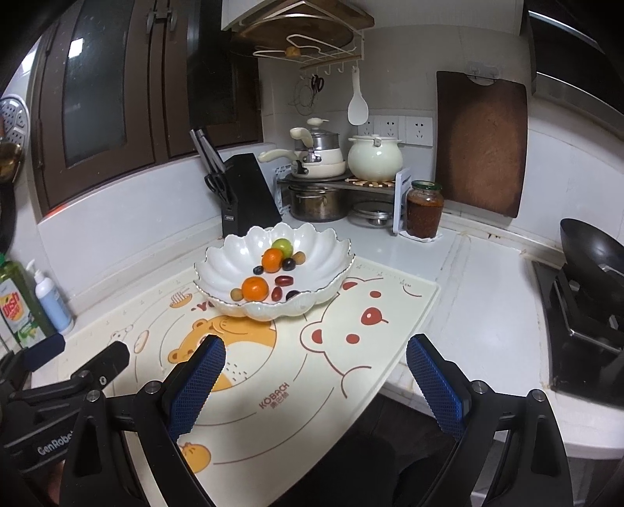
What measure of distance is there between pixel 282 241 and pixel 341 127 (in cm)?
52.7

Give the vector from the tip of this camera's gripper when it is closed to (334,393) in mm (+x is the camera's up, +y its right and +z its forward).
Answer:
(-111, 22, 128)

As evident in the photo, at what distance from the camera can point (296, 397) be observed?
25.5cm

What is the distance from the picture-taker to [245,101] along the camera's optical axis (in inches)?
26.02

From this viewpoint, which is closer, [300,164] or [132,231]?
[132,231]

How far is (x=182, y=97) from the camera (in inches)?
19.17

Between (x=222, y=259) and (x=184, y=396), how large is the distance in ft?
1.405

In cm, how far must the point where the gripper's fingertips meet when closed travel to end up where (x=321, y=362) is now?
19.0

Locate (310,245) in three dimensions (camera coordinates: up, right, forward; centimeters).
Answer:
(5.0, -1.1, 51.5)

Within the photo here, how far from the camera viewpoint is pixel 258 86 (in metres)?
0.666

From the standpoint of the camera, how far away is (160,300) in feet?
1.397

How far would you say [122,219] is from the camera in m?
0.441

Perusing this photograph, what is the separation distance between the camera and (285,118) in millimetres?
727

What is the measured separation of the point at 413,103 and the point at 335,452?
0.829 meters

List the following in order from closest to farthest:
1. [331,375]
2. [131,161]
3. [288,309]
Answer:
[331,375], [288,309], [131,161]

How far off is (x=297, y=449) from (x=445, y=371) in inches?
7.90

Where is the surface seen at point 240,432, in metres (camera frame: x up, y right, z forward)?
(-0.182, -0.084, 0.212)

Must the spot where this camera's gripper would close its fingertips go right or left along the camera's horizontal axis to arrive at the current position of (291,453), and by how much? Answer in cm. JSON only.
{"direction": "left", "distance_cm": 2.6}

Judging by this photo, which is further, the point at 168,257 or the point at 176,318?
the point at 168,257

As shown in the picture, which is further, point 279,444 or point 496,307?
point 496,307

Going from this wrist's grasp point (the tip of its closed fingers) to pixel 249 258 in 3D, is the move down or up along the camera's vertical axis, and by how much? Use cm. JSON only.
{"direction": "up", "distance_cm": 5.8}

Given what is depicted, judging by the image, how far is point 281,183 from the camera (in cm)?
73.2

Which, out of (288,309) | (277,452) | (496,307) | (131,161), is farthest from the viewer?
(131,161)

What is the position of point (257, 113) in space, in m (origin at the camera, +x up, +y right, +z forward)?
(0.555, -0.209, 0.715)

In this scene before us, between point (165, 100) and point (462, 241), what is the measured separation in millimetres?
937

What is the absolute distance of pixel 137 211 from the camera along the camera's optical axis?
1.542ft

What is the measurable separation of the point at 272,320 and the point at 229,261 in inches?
7.25
